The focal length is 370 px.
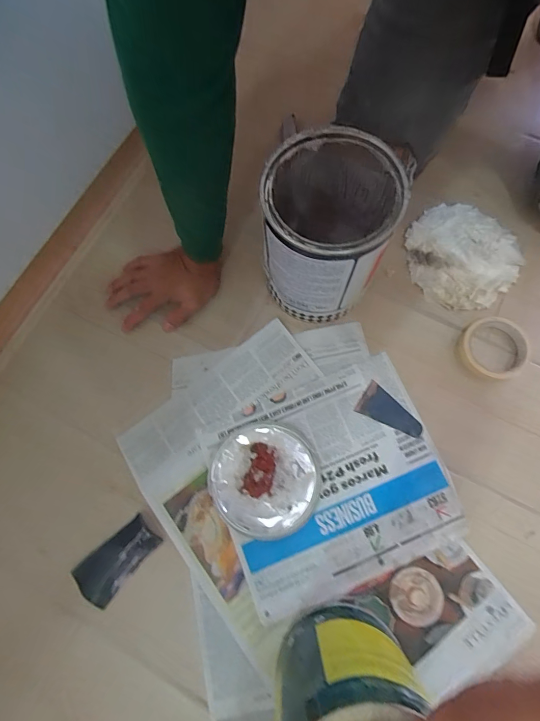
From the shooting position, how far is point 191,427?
53.6 cm

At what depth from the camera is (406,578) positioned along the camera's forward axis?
47.5 cm

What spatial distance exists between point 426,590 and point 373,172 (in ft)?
1.749

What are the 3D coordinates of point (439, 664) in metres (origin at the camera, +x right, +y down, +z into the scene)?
(0.207, 0.371, 0.445)

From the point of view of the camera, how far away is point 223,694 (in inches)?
17.73

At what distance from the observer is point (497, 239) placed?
58.3cm

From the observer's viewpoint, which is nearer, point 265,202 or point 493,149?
point 265,202

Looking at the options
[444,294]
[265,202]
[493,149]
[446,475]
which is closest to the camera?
[265,202]

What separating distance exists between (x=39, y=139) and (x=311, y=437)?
0.489 metres

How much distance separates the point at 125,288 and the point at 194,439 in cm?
26.4

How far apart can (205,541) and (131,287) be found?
39.3cm

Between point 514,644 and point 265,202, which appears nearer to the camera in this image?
point 265,202

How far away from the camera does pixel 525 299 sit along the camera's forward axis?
0.601 metres

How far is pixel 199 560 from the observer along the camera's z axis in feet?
1.623

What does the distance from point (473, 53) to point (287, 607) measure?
71.8 centimetres

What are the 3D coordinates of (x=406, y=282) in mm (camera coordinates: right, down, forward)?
(218, -125, 584)

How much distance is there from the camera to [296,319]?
1.864 feet

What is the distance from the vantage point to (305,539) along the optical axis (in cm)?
49.0

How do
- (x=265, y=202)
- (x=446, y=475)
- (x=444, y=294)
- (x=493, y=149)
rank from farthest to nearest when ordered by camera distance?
(x=493, y=149), (x=444, y=294), (x=446, y=475), (x=265, y=202)

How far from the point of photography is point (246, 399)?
543 millimetres

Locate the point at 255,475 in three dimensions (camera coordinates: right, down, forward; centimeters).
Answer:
(-2.0, 16.3, 51.5)

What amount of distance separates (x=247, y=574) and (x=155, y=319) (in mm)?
389
